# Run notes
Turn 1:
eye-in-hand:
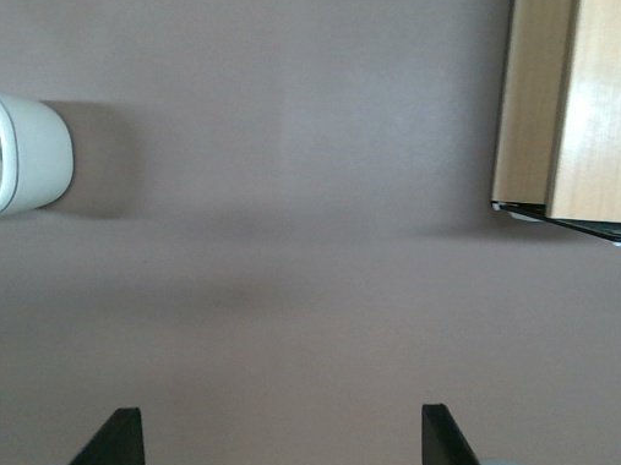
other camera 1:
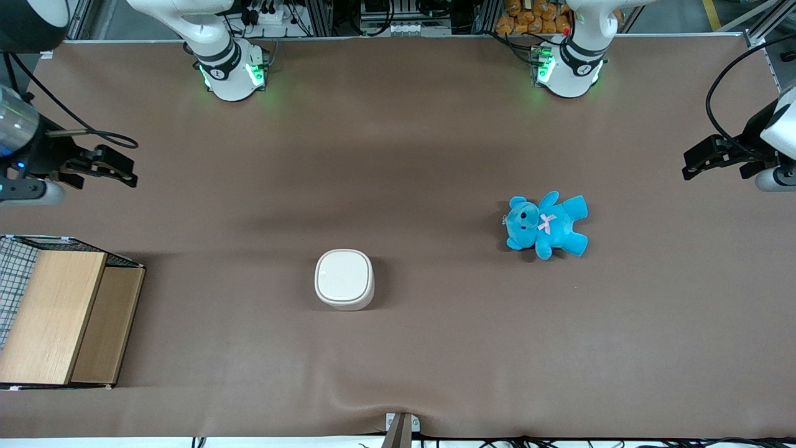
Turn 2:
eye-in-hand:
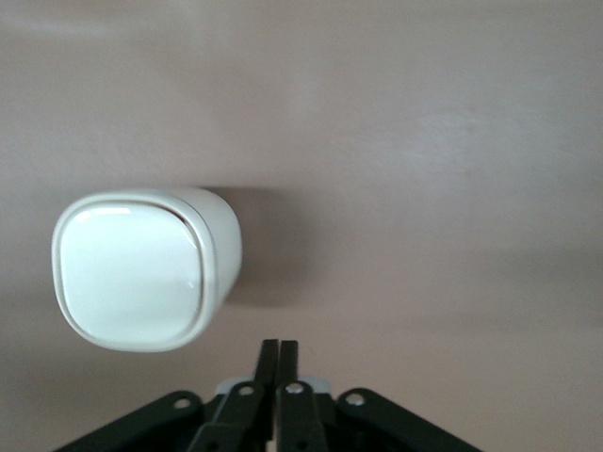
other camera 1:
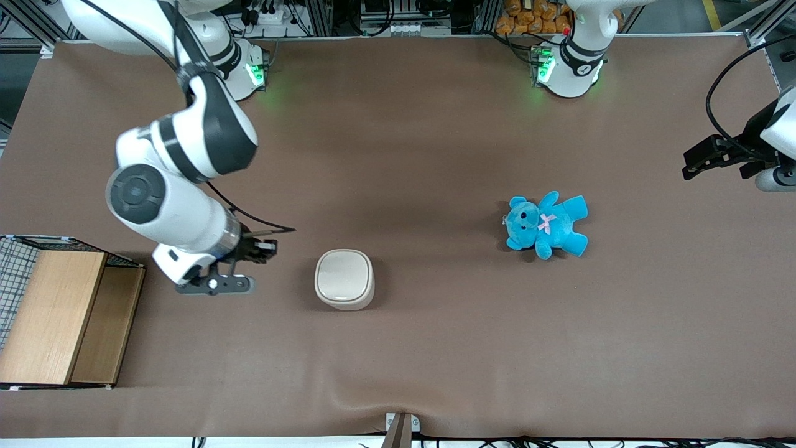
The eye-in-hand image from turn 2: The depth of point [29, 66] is 39.9 cm.
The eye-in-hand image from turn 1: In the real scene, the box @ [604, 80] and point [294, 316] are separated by 40.8 cm, point to point.
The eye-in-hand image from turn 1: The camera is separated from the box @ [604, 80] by 38.9 cm.
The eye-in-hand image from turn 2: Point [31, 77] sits 40.1 cm from the camera.
